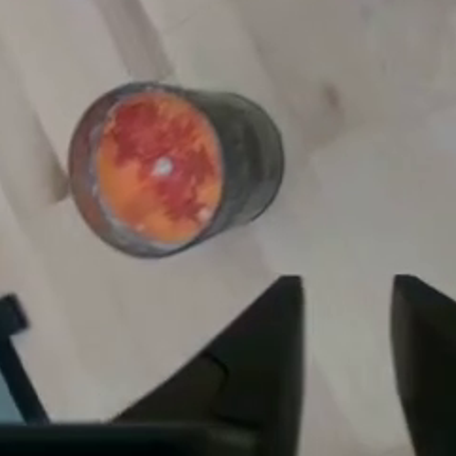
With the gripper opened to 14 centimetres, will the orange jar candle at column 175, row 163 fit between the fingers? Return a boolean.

True

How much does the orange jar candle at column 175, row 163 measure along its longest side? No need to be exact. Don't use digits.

Ten centimetres

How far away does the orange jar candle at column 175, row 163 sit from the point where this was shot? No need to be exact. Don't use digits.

Twenty-seven centimetres

